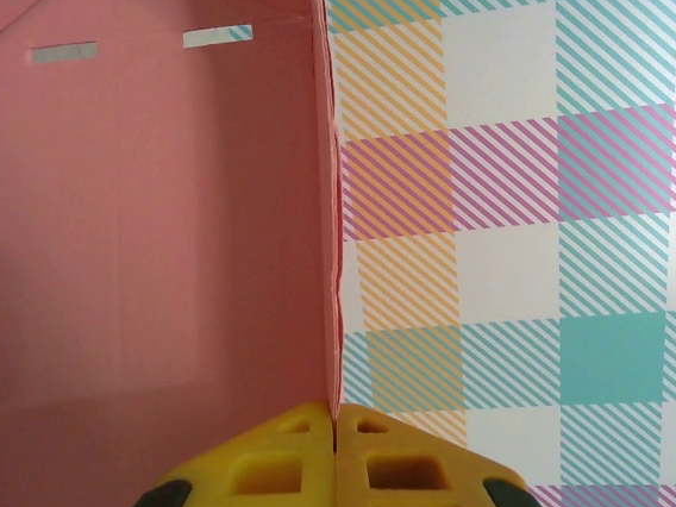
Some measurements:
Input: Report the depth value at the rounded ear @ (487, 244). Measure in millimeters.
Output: not in the image
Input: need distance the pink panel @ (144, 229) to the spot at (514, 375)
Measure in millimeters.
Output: 394 mm
